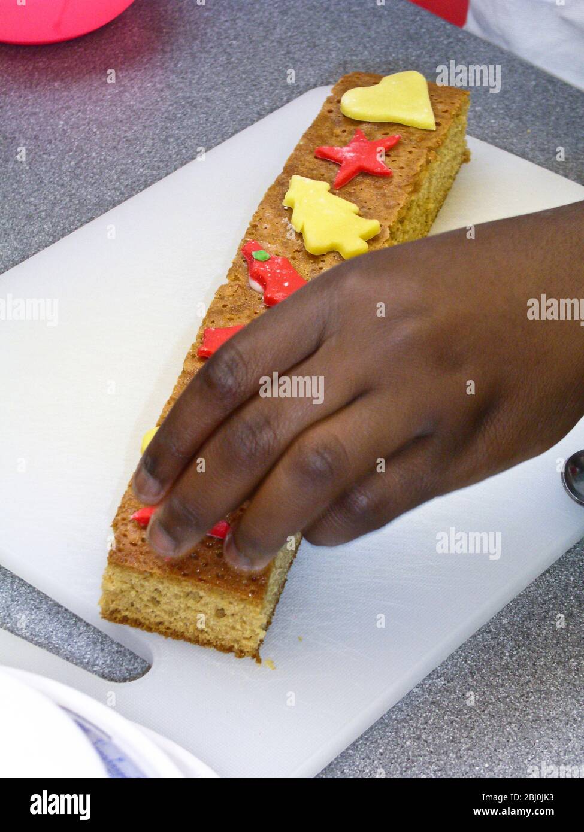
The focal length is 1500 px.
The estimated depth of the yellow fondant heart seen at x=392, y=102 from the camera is 0.601 m.
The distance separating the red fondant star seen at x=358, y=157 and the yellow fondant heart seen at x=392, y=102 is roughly 0.038 m.
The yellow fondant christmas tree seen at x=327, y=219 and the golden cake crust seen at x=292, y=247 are 0.017 m apart.
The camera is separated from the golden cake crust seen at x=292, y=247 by 0.548 m.
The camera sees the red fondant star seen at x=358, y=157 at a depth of 0.578 m.
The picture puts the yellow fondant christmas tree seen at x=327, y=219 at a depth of 0.549 m.
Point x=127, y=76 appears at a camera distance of 0.654 m.
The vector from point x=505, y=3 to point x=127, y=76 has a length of 0.166 m.
